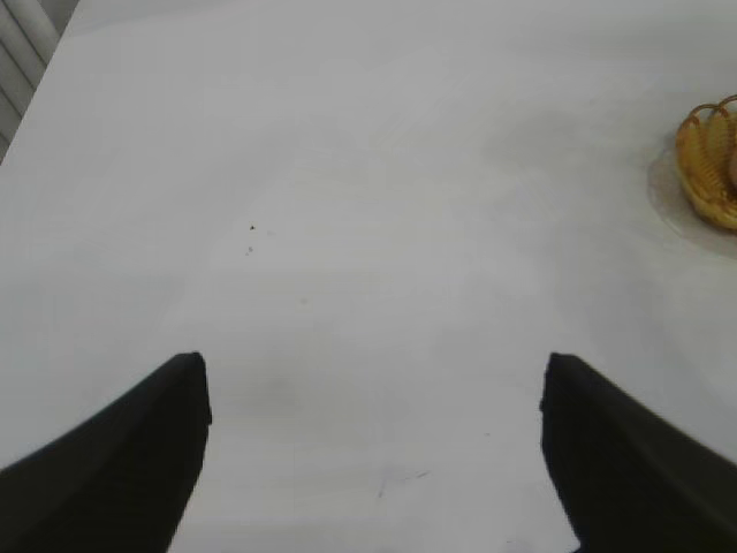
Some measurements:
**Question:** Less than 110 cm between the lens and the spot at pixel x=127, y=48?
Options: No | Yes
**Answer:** Yes

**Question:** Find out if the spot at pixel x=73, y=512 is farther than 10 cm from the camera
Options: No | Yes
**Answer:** No

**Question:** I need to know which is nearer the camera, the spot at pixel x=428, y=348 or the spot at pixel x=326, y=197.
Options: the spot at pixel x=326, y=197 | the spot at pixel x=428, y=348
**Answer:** the spot at pixel x=428, y=348

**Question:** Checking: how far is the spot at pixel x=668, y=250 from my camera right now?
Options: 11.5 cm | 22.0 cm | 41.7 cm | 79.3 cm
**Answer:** 41.7 cm

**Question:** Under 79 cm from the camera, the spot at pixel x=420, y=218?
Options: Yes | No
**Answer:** Yes

